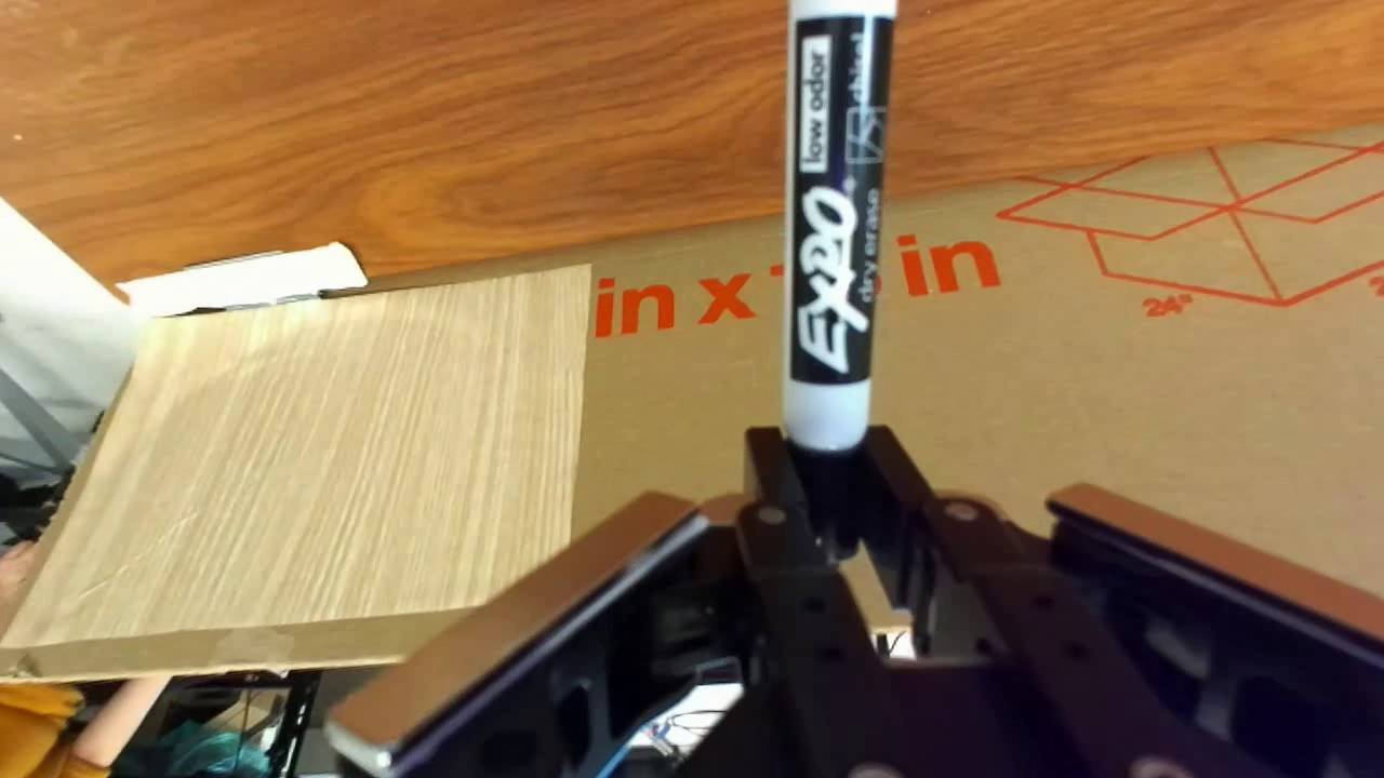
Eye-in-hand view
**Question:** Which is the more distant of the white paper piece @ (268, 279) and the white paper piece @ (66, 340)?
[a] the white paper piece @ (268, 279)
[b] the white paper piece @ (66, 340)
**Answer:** b

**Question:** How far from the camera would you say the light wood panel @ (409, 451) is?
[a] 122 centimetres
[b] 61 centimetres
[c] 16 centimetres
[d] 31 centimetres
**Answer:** d

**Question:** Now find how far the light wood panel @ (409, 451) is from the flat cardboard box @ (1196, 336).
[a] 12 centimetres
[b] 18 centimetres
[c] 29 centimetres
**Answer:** c

